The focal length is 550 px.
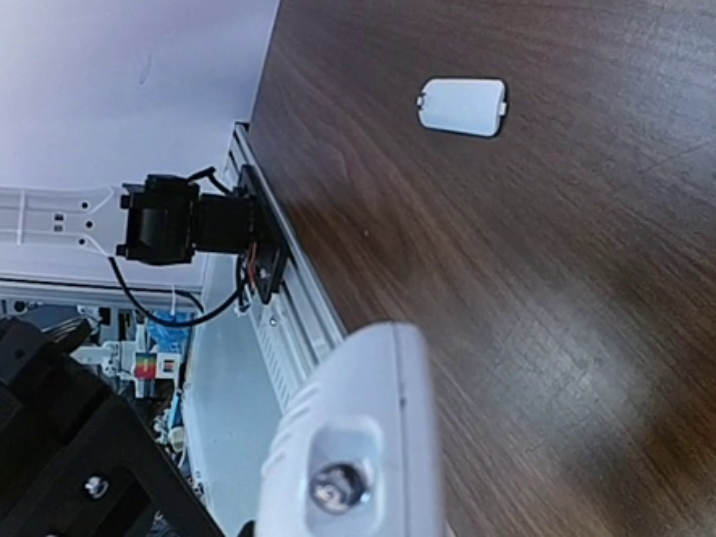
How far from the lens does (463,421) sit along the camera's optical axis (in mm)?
257

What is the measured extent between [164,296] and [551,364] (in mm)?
719

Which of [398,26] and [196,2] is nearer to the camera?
[398,26]

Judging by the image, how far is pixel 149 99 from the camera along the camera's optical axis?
2.162 ft

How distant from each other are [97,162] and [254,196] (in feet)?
0.907

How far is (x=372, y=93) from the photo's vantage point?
14.49 inches

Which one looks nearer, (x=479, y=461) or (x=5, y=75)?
(x=479, y=461)

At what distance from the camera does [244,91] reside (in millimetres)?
695

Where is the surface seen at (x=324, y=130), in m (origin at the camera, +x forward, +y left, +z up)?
(0.442, 0.027, 0.114)

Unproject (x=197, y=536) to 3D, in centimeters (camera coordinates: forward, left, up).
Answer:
(13.1, 4.2, -7.2)

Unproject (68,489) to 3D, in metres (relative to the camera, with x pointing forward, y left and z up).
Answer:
(0.124, 0.076, -0.060)

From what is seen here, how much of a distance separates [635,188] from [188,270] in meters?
0.731

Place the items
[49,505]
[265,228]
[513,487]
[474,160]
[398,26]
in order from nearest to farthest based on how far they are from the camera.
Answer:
[49,505]
[513,487]
[474,160]
[398,26]
[265,228]

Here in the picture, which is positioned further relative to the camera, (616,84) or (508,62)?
(508,62)

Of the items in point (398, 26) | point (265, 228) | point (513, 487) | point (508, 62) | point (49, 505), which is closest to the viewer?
point (49, 505)

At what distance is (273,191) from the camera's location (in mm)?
556

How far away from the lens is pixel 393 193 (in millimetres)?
334

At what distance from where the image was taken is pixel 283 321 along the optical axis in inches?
19.48

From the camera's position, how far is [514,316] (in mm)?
233

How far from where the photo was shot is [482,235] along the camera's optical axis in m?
0.257

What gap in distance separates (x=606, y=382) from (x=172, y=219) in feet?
1.410

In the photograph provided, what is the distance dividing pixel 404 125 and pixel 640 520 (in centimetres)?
25.1

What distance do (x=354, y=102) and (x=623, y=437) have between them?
0.301m
